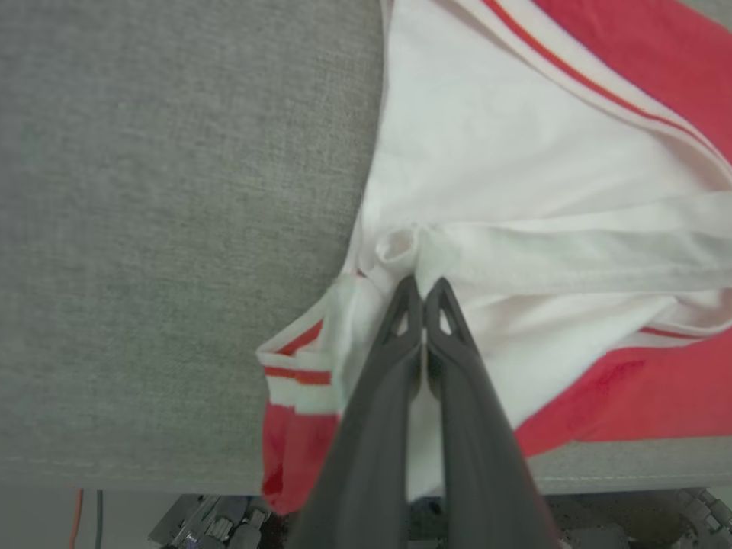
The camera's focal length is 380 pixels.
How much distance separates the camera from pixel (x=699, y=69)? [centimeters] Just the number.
12.4
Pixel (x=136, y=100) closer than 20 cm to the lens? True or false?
True.
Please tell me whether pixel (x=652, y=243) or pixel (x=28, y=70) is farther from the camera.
pixel (x=652, y=243)
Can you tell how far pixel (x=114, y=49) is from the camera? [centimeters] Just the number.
9.9
